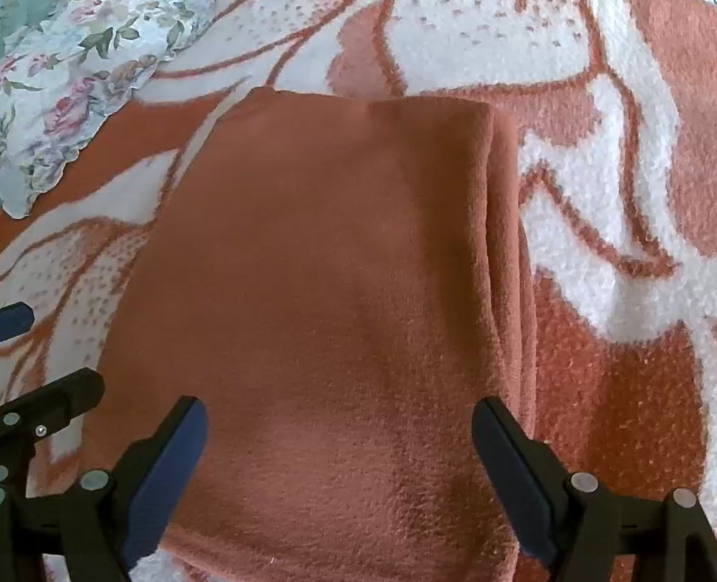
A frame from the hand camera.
If you measured from the camera, would the point at (599, 371) or the point at (504, 390) be closer? Answer: The point at (504, 390) sits closer.
What's the depth to the point at (256, 441) (inches)? Roughly is fine. Answer: 6 inches from the camera.
Now determine: the point at (553, 191) or the point at (110, 417), which is farther from the camera? Answer: The point at (553, 191), it's more distant.
Not the pixel distance, the real one: how far is the point at (599, 371) from the point at (504, 390) (inches)? Roughly is fine. Answer: Estimated: 3 inches.
